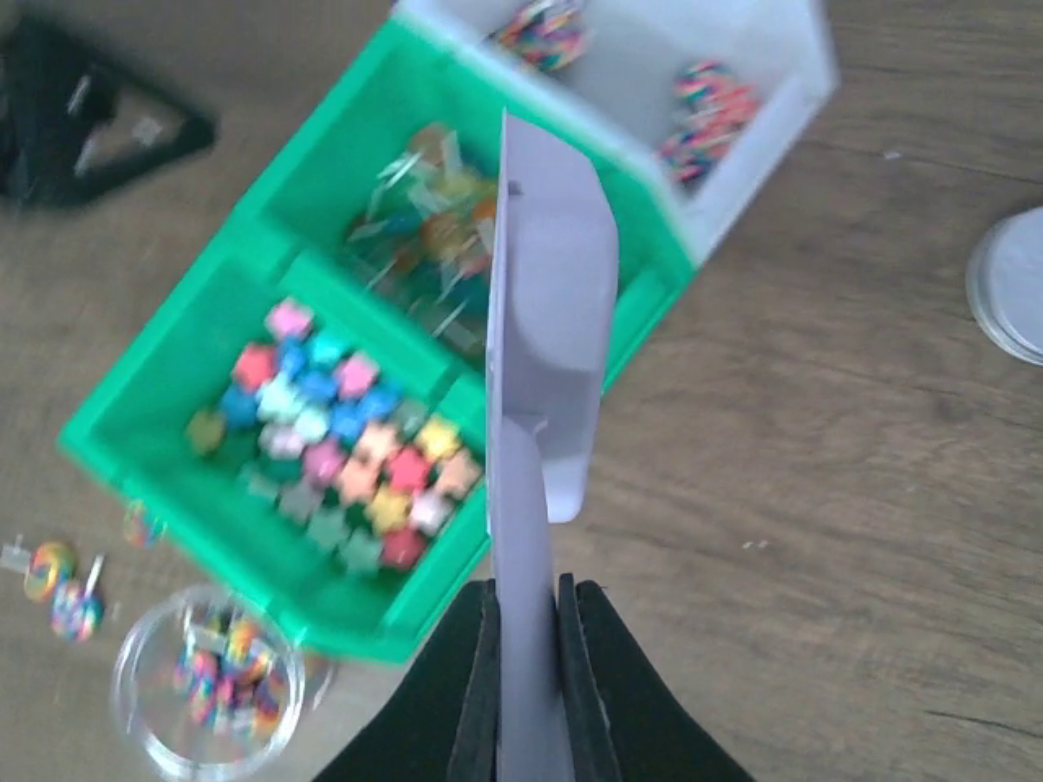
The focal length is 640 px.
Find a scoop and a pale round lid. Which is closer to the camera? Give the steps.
Scoop: pixel (546, 326), depth ≈ 12.3 cm
Pale round lid: pixel (1009, 285), depth ≈ 32.0 cm
Compare the depths: 12.3 < 32.0
Closer to the camera: scoop
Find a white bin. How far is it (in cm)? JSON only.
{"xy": [800, 88], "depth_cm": 32.3}
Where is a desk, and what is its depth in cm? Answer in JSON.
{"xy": [815, 540], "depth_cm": 32.8}
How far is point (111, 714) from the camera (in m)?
0.338
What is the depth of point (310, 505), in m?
0.328
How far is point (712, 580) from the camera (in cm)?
32.9
